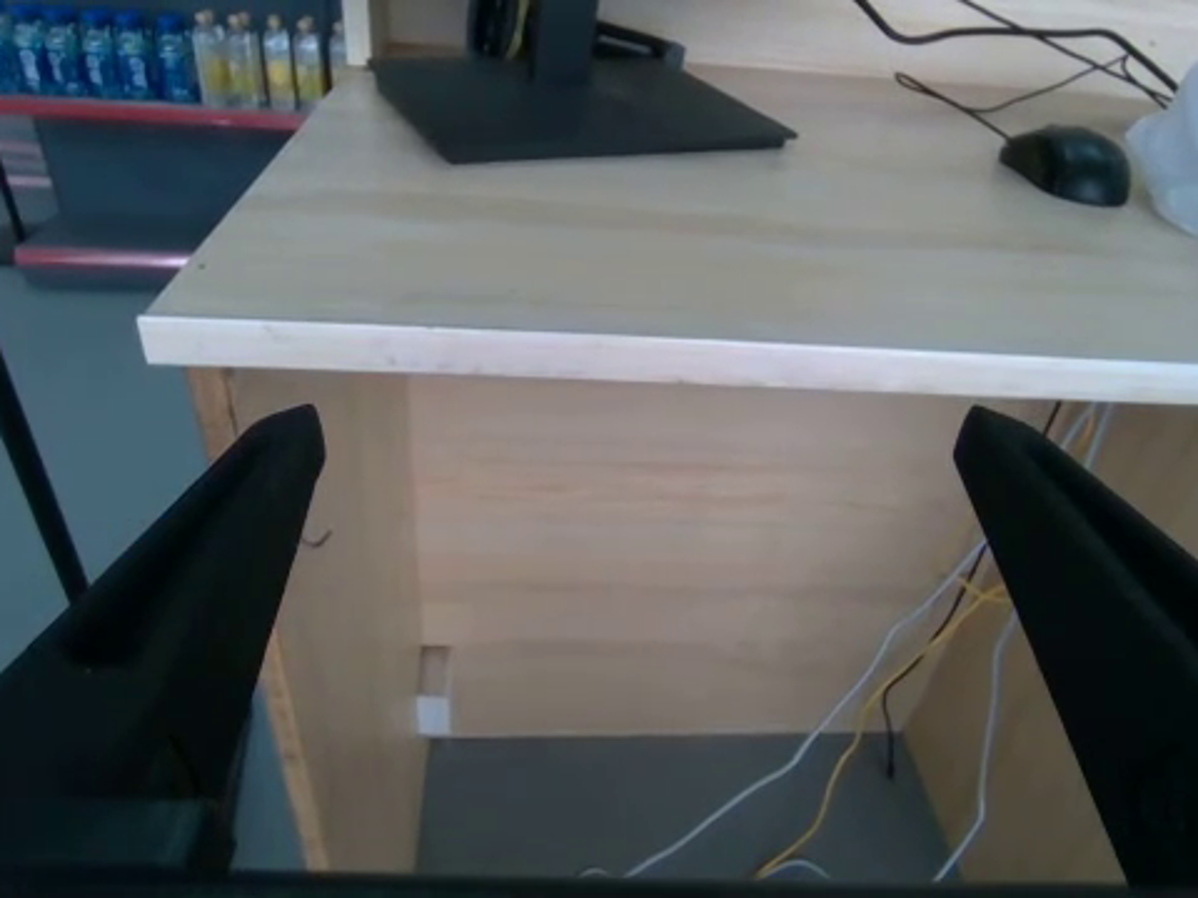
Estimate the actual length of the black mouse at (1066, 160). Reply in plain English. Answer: It comes to about 7.2 cm.
